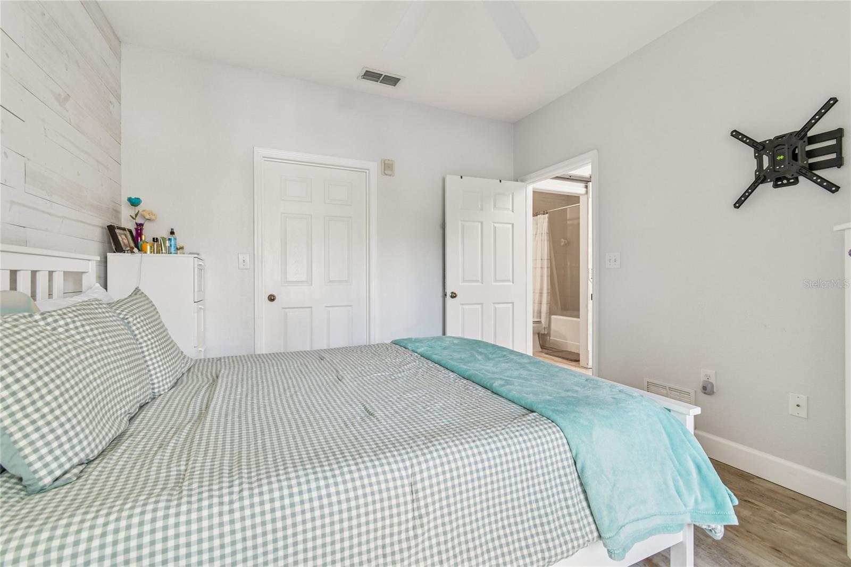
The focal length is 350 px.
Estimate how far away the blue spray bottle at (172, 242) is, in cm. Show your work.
Edge pixels: (171, 227), (173, 254)
Actual span ≈ 18.2 cm
Span in the image = √((173 − 171)² + (254 − 227)²) = 27 px
Distance from the camera = focal length × actual span / span in the image = 350 × 18.2 / 27 = 235.9 cm
